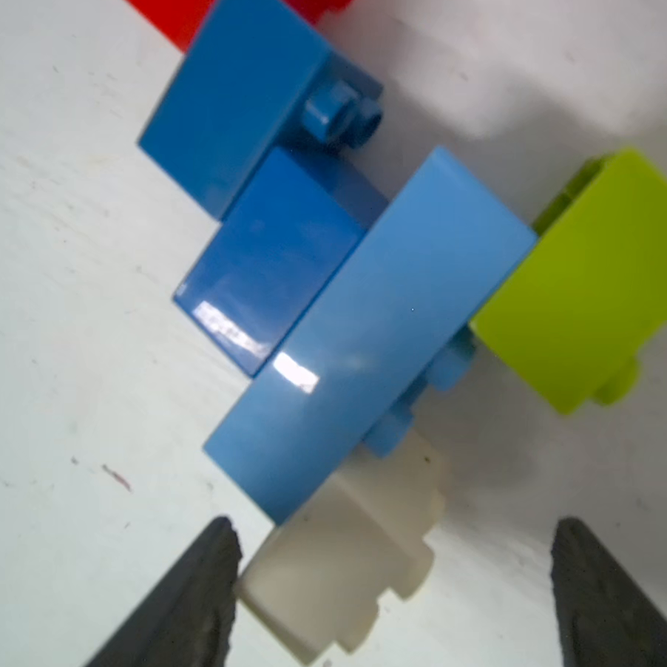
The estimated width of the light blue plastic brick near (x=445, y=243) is 2.0 centimetres.
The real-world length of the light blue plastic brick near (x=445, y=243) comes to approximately 6.5 centimetres.
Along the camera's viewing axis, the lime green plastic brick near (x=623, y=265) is 7.2 centimetres out.
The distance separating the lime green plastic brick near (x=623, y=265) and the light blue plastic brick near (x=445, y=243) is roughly 2.6 centimetres.
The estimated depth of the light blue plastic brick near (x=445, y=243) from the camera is 7.5 centimetres.
